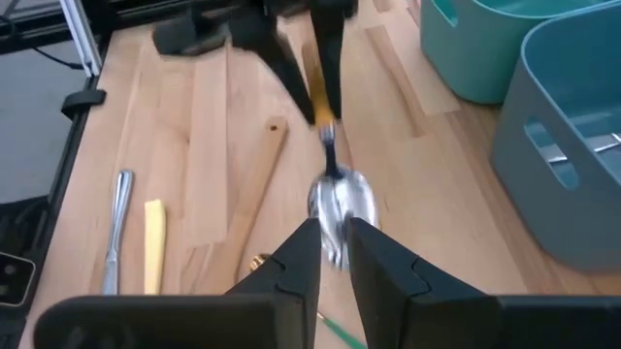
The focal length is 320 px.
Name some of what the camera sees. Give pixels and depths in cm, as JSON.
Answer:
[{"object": "bowl", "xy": [339, 206], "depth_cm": 18.6}]

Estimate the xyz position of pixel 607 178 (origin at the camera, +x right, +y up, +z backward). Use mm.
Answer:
(174, -2, -181)

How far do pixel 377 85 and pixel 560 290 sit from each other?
273 mm

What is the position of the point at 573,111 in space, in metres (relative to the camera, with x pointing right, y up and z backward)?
(0.272, 0.067, -0.318)

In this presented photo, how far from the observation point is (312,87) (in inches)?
8.89

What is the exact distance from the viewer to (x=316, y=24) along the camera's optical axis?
194mm

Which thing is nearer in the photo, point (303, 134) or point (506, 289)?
point (506, 289)

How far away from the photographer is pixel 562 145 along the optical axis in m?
0.21

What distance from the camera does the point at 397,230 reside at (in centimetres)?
29.4

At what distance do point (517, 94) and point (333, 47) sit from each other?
15.4 cm

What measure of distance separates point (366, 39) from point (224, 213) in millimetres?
305

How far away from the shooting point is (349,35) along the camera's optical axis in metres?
0.45

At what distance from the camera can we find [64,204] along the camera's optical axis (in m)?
0.36

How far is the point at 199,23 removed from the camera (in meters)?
0.20

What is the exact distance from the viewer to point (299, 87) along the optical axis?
0.22m

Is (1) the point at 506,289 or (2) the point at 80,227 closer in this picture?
(1) the point at 506,289

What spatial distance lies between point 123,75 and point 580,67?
0.55 meters

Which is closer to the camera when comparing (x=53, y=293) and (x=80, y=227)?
(x=53, y=293)
